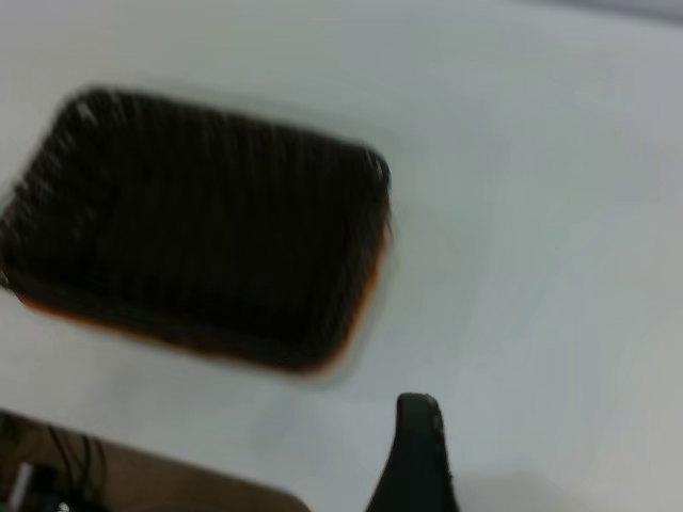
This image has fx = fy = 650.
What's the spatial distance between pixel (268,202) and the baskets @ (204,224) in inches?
2.6 inches
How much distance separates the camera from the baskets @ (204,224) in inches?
25.2 inches
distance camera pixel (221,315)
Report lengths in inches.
24.2 inches
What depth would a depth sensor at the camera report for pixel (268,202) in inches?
25.2 inches
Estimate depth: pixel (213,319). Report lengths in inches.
24.2 inches
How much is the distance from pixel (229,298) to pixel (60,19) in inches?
15.1 inches
